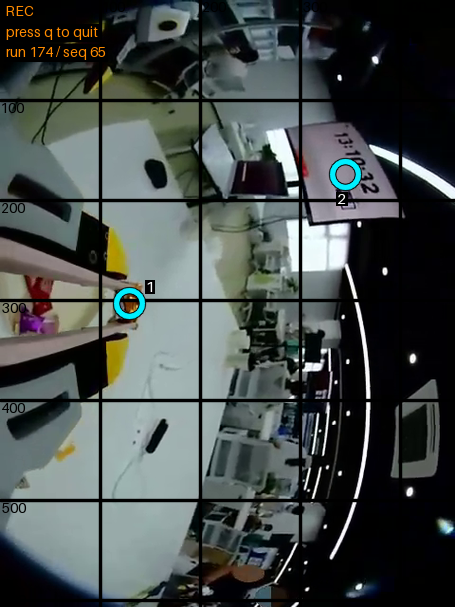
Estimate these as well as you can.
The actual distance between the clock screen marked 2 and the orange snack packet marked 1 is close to 76.3 centimetres.
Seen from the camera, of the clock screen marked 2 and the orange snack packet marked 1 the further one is the clock screen.
